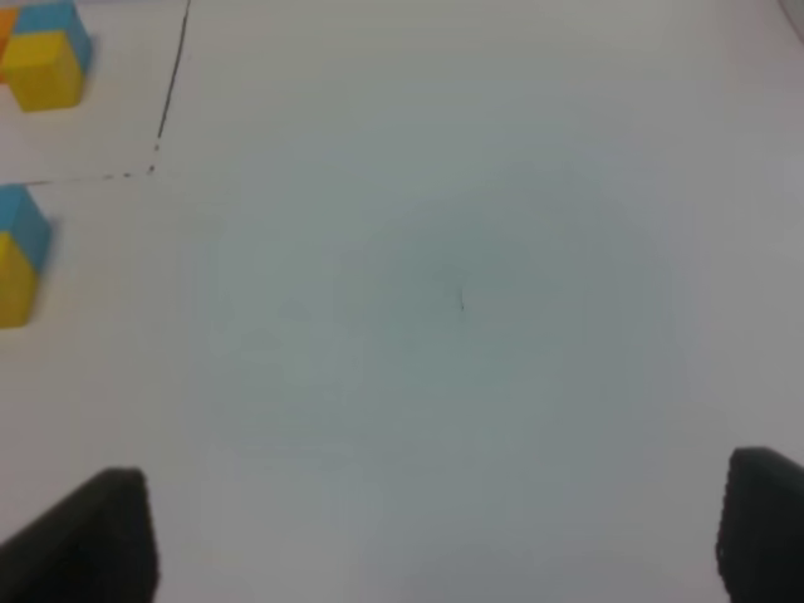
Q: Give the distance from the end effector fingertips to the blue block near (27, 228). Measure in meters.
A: 0.408
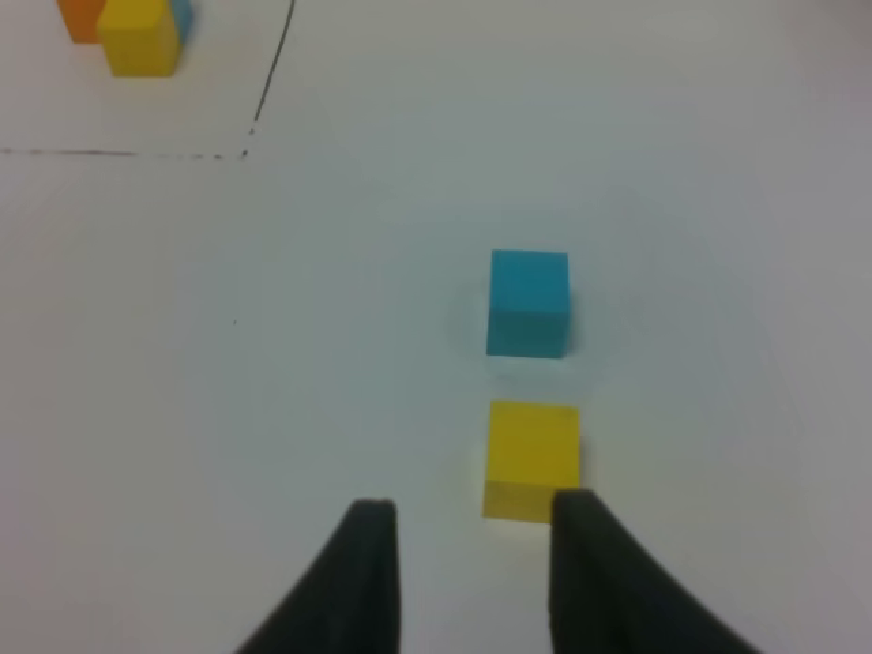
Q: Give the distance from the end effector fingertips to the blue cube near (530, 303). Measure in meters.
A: 0.289
